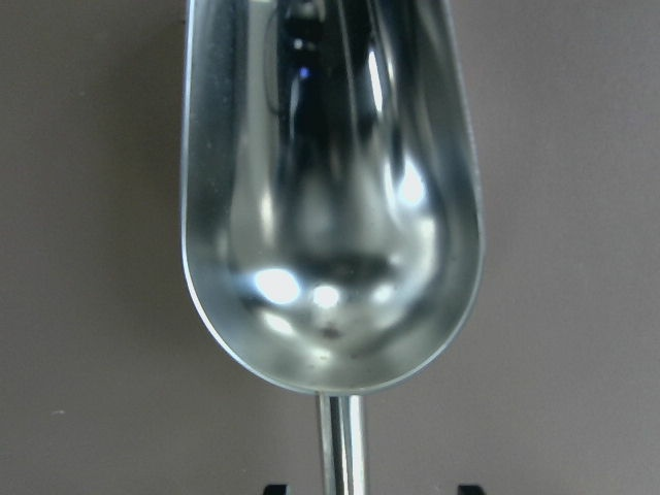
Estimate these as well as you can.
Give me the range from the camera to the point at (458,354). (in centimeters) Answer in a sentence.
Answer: The depth of the point at (458,354) is 19.9 centimeters.
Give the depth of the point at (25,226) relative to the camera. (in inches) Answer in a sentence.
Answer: The point at (25,226) sits 7.7 inches from the camera.
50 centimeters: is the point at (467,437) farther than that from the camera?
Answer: no
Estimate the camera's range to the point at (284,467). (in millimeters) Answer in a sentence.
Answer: In this image, the depth of the point at (284,467) is roughly 228 millimeters.
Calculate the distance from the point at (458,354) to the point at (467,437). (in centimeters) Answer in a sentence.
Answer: The segment joining the point at (458,354) and the point at (467,437) has a length of 4.3 centimeters.
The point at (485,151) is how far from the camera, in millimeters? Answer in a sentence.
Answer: The z-distance from the camera to the point at (485,151) is 169 millimeters.
